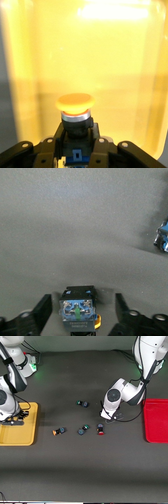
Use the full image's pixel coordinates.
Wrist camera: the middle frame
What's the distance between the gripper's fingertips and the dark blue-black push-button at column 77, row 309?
2.7 cm
